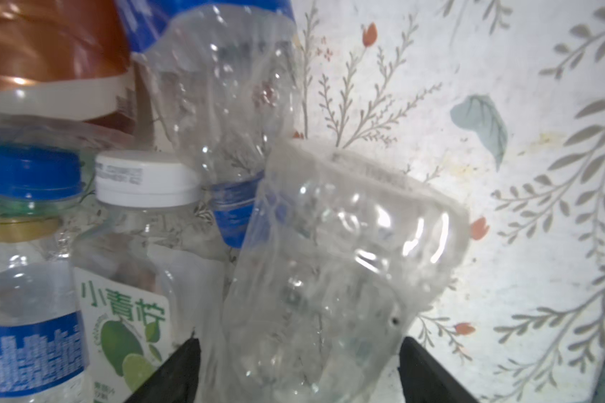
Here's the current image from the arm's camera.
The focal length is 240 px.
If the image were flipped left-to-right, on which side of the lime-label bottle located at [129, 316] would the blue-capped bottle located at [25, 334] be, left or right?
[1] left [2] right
2
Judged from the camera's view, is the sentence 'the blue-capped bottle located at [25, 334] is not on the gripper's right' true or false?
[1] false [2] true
2
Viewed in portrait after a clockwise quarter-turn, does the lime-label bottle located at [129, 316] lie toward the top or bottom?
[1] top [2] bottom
1
